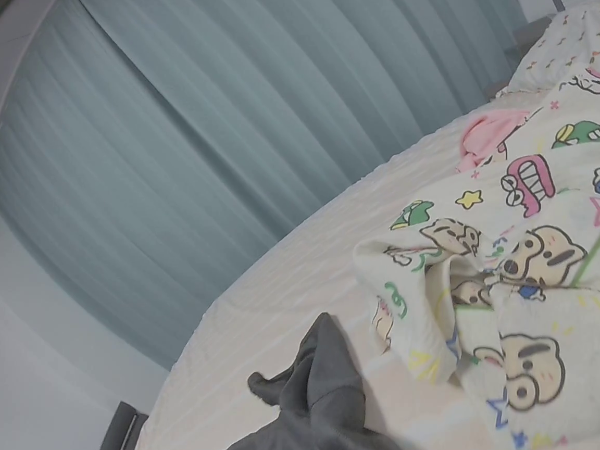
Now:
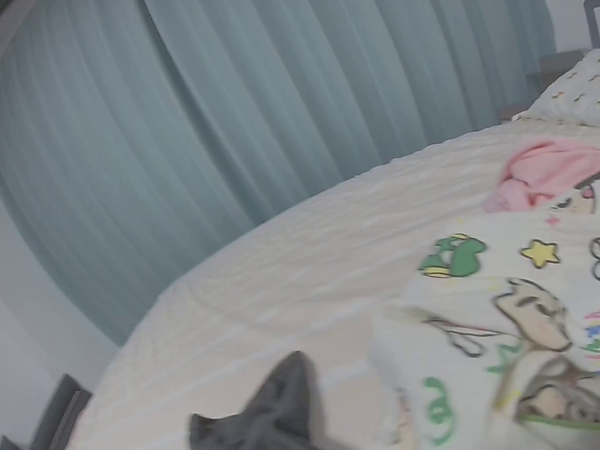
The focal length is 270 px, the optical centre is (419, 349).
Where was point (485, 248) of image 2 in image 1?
[432, 205]
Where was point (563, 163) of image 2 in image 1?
[495, 130]
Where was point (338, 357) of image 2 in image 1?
[352, 311]
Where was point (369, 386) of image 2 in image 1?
[373, 323]
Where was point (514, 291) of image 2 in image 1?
[434, 224]
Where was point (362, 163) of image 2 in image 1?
[366, 166]
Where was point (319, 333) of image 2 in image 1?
[338, 300]
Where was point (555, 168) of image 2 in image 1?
[490, 136]
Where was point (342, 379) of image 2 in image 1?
[355, 323]
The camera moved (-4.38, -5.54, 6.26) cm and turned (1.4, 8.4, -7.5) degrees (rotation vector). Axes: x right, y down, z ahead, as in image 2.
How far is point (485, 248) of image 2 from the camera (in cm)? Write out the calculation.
Match in image 1: (432, 205)
Lens distortion: too large to triangulate
Estimated depth ≈ 15.5 cm
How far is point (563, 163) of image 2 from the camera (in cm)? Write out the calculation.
Match in image 1: (495, 130)
Lens distortion: too large to triangulate
Estimated depth ≈ 16.8 cm
